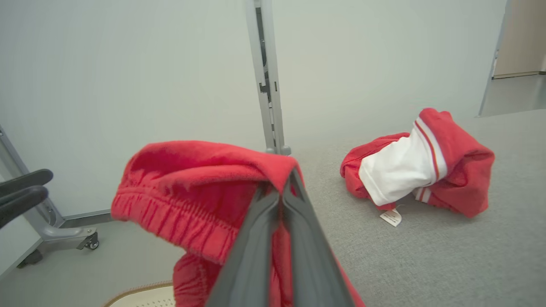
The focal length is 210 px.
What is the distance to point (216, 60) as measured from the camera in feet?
2.372

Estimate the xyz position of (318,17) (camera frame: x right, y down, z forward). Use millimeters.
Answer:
(157, -466, 705)

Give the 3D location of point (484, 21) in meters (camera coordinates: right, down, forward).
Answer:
(0.840, -0.521, 0.772)

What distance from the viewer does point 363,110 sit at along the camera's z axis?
2.807 ft

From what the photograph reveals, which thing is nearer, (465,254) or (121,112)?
(465,254)

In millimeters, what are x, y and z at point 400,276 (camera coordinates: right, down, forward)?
(145, 139, 231)

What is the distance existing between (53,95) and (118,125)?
0.741 ft

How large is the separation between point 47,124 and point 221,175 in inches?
40.02

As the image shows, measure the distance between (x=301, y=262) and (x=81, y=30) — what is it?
93.3 cm

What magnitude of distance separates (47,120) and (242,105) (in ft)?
2.289

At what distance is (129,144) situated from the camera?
2.602 ft

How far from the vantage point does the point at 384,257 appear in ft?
0.829

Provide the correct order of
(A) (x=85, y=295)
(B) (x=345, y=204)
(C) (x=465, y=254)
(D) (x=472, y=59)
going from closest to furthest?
1. (C) (x=465, y=254)
2. (B) (x=345, y=204)
3. (A) (x=85, y=295)
4. (D) (x=472, y=59)

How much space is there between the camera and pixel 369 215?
0.310m

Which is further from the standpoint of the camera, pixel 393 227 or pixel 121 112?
pixel 121 112

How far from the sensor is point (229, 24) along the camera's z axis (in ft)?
2.249

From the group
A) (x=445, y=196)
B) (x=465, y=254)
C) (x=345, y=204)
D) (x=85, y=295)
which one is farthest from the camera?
(x=85, y=295)

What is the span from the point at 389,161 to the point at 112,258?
0.951 m

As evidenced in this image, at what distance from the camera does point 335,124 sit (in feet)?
2.839

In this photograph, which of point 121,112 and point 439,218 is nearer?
point 439,218

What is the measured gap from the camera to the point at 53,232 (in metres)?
0.757

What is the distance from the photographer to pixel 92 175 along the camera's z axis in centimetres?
82.0

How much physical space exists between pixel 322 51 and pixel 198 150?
2.529 ft
